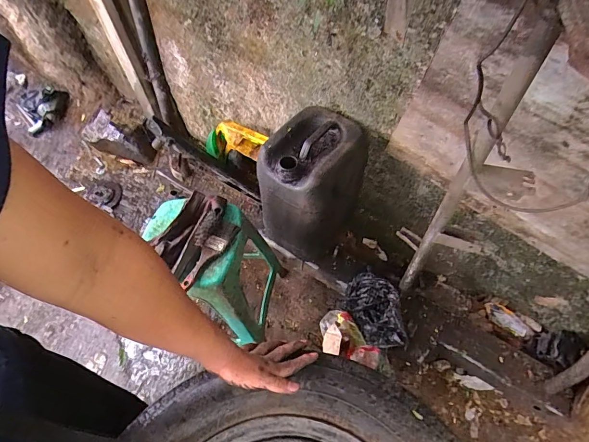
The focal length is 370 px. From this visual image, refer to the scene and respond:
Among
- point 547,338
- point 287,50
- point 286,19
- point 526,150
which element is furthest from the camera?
point 547,338

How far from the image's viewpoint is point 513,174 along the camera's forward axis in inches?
26.83

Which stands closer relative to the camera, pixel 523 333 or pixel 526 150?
pixel 526 150

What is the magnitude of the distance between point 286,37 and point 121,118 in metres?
1.12

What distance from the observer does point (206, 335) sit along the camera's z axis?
43.7 centimetres

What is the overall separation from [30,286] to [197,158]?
107.0 centimetres

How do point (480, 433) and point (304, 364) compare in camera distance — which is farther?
point (480, 433)

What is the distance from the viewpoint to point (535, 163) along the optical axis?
77.7 cm

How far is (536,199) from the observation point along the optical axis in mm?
820

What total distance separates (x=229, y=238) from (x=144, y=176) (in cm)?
89.7

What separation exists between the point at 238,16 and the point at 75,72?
40.18 inches

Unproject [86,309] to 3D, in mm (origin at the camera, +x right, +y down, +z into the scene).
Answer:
(-183, 78, 322)

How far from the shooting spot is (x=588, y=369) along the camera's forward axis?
0.84 metres

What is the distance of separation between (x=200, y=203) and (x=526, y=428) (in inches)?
42.31

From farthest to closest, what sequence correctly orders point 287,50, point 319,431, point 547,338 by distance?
point 547,338 → point 287,50 → point 319,431

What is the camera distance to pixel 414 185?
1044mm

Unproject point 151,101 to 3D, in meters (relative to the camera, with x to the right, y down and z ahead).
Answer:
(-0.530, -0.441, 1.352)

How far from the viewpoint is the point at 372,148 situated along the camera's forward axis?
1.03 m

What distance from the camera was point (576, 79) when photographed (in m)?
0.64

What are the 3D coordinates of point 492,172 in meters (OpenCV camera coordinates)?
(0.372, -0.092, 0.688)

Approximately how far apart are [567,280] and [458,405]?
461mm

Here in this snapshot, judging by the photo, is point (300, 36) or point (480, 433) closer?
point (300, 36)

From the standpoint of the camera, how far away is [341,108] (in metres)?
0.99
